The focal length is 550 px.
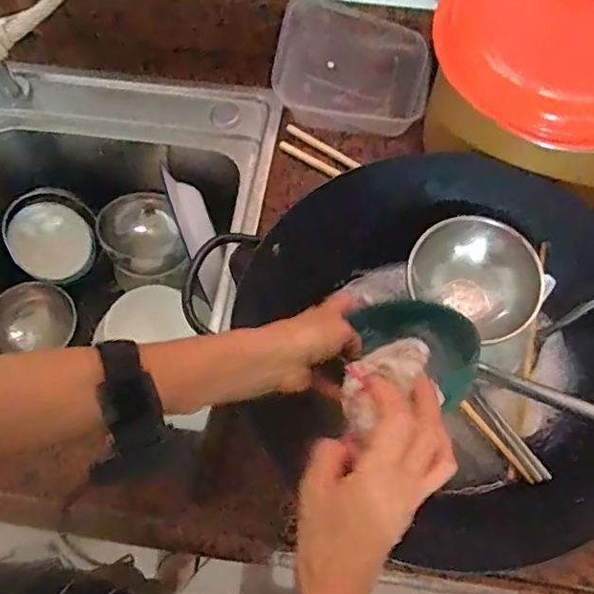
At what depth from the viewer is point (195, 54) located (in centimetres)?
72.0

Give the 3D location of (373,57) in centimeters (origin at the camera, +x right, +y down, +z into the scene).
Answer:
(8.8, -26.9, 66.5)

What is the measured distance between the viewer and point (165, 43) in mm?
714

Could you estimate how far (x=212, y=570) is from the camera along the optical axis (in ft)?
3.709

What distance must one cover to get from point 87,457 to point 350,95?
492 mm

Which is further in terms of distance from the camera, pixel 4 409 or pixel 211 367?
pixel 211 367

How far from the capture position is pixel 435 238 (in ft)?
1.767

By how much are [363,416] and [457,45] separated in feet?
1.170

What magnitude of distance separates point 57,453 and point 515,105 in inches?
20.44

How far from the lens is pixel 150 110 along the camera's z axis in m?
0.706

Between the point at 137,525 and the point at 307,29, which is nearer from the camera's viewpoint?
the point at 137,525

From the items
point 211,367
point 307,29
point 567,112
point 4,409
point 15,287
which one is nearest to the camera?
point 4,409

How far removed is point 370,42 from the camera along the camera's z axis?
668mm

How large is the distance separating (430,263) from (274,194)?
7.87 inches

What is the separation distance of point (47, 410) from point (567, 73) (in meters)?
0.479

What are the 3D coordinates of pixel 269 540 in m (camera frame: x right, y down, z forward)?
(-0.026, 0.231, 0.494)

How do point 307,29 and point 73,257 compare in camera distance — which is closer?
point 307,29

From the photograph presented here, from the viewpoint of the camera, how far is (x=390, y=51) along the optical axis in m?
0.664

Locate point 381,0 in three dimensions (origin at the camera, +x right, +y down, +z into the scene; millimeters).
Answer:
(92, -319, 640)

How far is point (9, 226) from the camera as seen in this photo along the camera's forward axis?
723mm

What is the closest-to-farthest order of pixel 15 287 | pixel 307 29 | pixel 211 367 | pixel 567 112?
pixel 211 367 < pixel 567 112 < pixel 307 29 < pixel 15 287

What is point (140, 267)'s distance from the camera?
72.1cm
